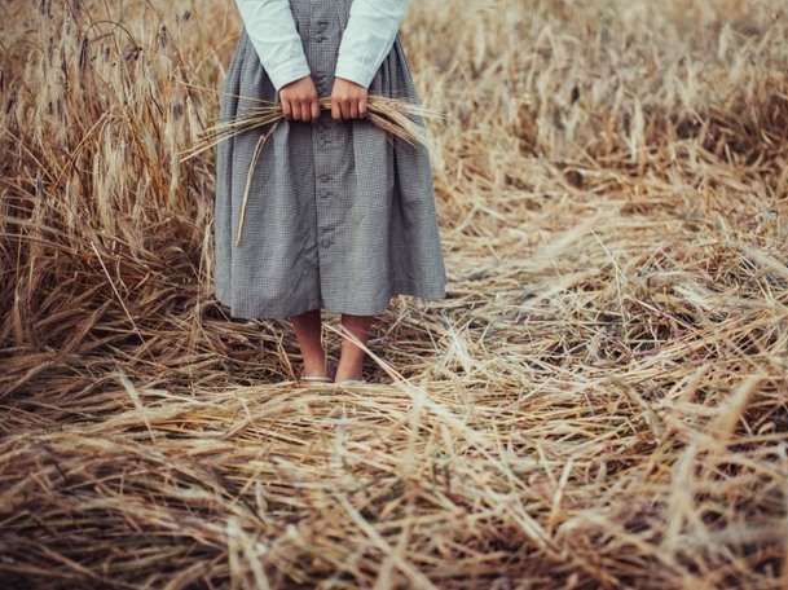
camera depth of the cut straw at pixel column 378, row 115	315.8cm
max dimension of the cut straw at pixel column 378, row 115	67.0cm
